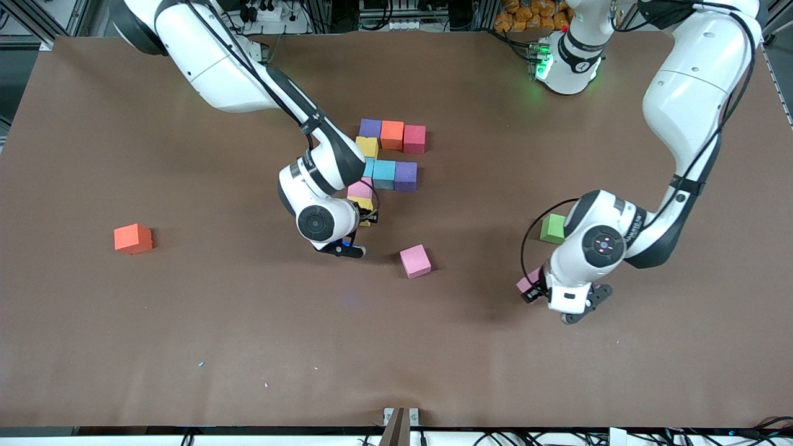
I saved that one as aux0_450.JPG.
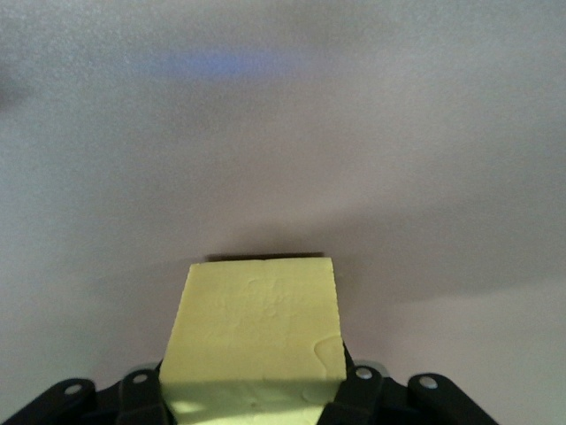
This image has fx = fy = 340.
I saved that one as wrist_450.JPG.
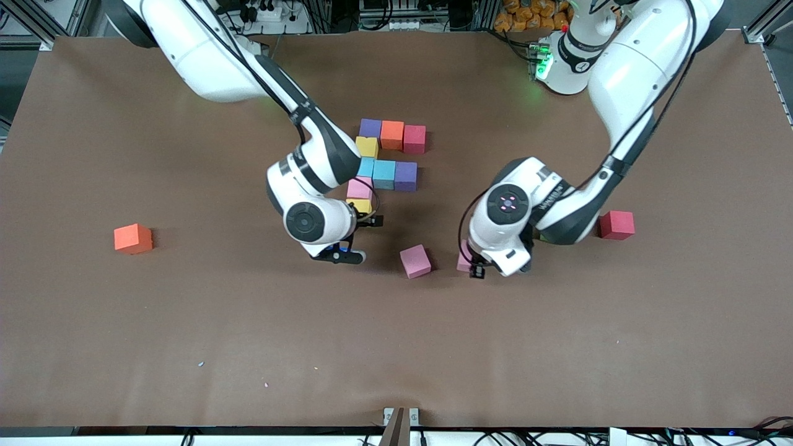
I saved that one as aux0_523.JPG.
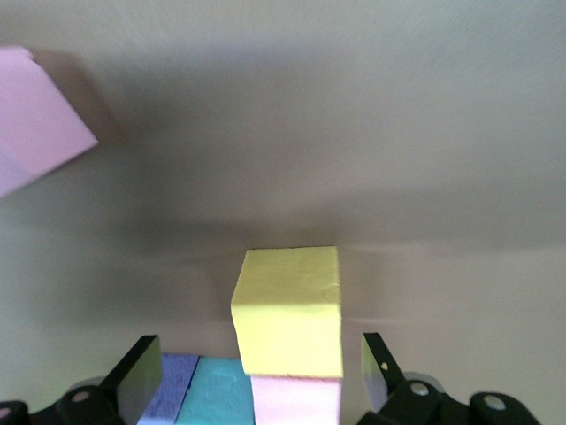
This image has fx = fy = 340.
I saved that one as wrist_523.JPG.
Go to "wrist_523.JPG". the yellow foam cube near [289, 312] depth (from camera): 18.6 cm
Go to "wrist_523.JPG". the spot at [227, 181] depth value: 22.3 cm
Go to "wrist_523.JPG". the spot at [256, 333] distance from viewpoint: 19.5 cm
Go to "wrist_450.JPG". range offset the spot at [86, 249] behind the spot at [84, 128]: 3.1 cm
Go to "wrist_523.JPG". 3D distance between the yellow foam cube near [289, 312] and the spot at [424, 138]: 12.5 cm
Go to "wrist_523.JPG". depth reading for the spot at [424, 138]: 19.8 cm
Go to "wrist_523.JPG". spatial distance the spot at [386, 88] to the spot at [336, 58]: 3.2 cm
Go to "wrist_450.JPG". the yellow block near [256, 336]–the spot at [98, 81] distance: 10.6 cm
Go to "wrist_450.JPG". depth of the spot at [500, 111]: 12.2 cm
